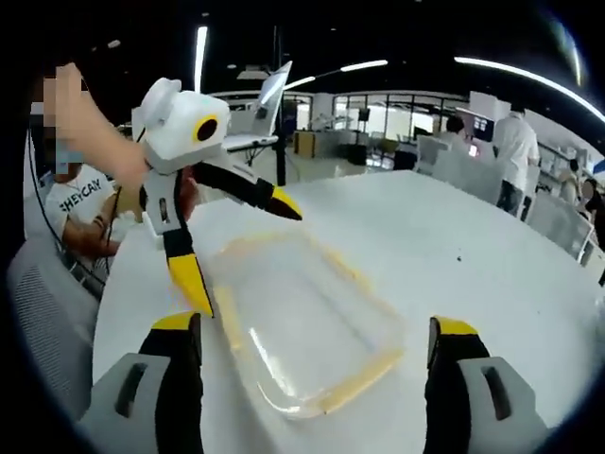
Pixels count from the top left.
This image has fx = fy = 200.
Q: What's the camera depth reading for the shared container at pixel [302, 331]? In meters, please. If it isn't there, say "skip".
A: 0.193 m
Q: I want to know how far the surface at [403, 106] is from the camera. In meters, please.
A: 3.938 m
